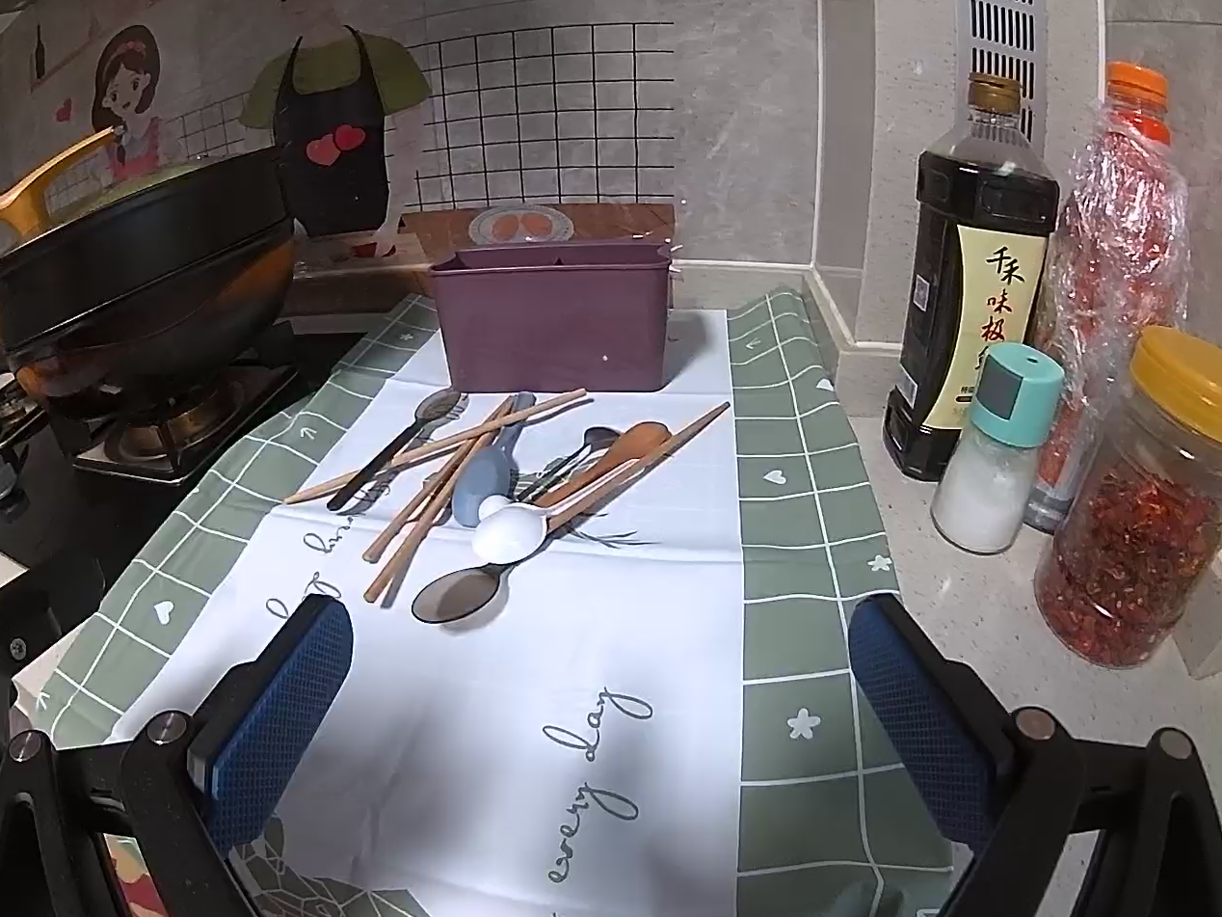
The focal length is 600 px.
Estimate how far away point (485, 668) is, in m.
0.26
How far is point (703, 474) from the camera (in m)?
0.39
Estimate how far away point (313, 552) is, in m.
0.32
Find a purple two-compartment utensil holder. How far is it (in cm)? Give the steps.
Pixel: (547, 316)
Edges: (438, 317), (667, 314)
Span in the image = √((667 − 438)² + (317 − 314)²) = 229 px
Actual span ≈ 18.4 cm
Distance from the camera = focal length × actual span / span in the image = 600 × 18.4 / 229 = 48.2 cm
